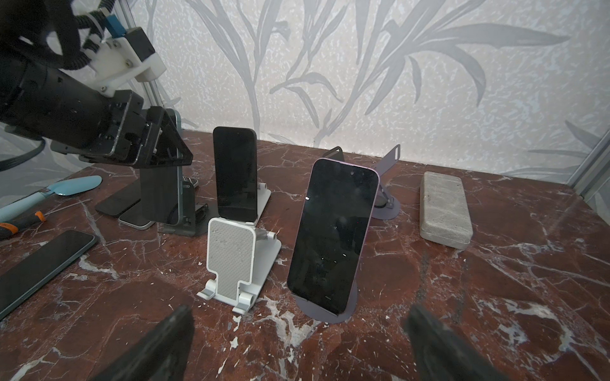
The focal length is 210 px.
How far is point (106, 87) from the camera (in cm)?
21.6
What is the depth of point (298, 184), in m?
0.480
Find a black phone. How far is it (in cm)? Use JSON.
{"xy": [342, 189], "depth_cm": 22.0}
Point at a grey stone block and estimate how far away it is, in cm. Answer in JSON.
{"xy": [445, 225], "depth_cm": 32.8}
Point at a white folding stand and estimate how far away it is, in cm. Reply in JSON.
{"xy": [242, 246], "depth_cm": 25.0}
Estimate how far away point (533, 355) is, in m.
0.228
